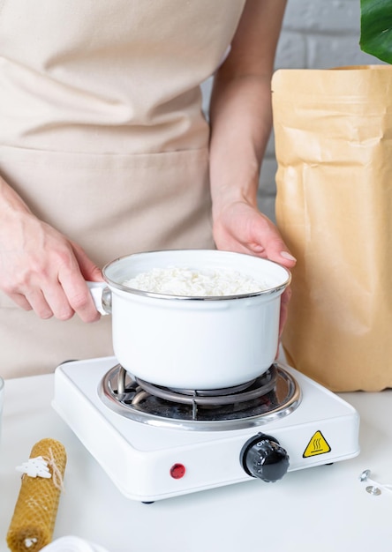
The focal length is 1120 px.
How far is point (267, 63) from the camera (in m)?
1.490
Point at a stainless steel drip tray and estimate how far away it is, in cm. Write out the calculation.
Pixel: (202, 404)
Endpoints: (100, 397), (299, 402)
Size in the image = sqrt((299 - 100)**2 + (402 - 397)**2) = 199 px
Physical size ~ 18.2 cm
Distance = focal length * physical size / size in the image = 1120 * 18.2 / 199 = 102.4 cm
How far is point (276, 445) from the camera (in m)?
0.955
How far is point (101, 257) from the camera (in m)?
1.308
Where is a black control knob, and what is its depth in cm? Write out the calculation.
Pixel: (264, 458)
Endpoints: (246, 441), (282, 475)
Size in the image = sqrt((282 - 246)**2 + (475 - 441)**2) = 50 px
Physical size ~ 4.2 cm
Distance = focal length * physical size / size in the image = 1120 * 4.2 / 50 = 94.1 cm
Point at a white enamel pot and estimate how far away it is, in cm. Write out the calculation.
Pixel: (194, 322)
Endpoints: (97, 308), (277, 325)
Size in the image = sqrt((277 - 97)**2 + (325 - 308)**2) = 181 px
Physical size ~ 15.7 cm
Distance = focal length * physical size / size in the image = 1120 * 15.7 / 181 = 97.1 cm
